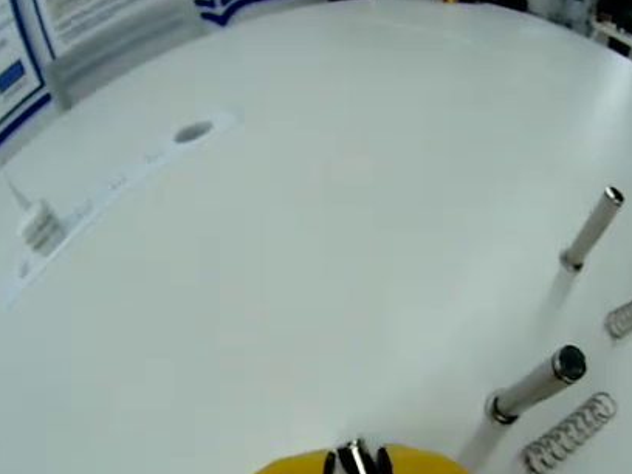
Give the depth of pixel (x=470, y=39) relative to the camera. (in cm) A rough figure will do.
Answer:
49
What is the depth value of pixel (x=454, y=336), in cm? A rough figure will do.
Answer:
14
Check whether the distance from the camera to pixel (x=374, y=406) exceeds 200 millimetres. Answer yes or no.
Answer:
No.
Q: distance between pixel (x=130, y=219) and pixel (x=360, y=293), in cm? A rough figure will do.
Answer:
18
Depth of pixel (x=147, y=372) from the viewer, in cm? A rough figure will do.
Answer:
14
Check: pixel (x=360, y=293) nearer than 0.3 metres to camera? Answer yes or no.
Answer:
Yes.
